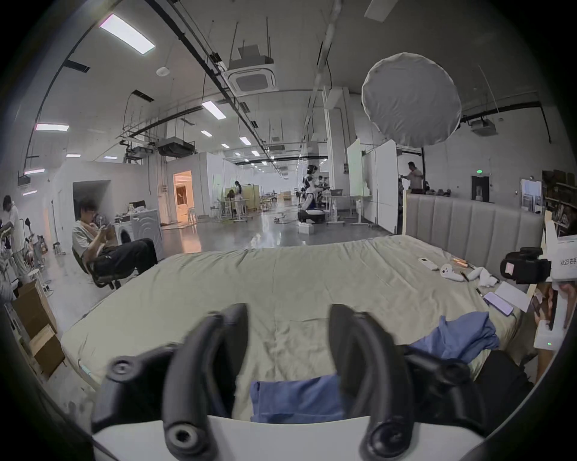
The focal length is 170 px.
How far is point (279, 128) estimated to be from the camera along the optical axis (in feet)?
23.199

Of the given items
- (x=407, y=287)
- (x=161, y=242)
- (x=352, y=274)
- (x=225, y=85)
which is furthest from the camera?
(x=225, y=85)

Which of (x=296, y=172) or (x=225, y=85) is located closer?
(x=225, y=85)

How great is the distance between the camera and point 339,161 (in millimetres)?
5735

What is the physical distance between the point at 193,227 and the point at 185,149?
137.17 inches

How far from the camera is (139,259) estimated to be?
107.7 cm

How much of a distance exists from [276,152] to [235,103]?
3.371 meters

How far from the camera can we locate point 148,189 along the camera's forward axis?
565.9cm

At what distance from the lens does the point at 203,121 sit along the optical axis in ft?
19.166

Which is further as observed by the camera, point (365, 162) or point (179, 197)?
point (179, 197)

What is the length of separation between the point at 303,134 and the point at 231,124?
329.9cm

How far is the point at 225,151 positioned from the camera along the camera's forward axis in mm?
7095

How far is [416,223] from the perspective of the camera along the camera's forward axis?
1076 mm

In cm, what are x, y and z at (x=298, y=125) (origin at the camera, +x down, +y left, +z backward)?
(-490.7, -45.2, -699.4)

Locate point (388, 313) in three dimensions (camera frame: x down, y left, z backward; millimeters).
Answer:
(271, -326, -461)

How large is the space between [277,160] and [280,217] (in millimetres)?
2983

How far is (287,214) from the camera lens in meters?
6.099

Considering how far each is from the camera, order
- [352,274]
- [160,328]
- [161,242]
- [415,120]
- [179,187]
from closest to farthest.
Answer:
[160,328] → [352,274] → [415,120] → [161,242] → [179,187]

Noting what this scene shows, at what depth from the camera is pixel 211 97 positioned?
3726 mm

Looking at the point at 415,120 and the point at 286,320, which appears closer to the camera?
the point at 286,320

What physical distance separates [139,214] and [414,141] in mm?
3398

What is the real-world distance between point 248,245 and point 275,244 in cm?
49.2

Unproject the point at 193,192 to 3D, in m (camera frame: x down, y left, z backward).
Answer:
(-1.654, 4.105, -6.507)
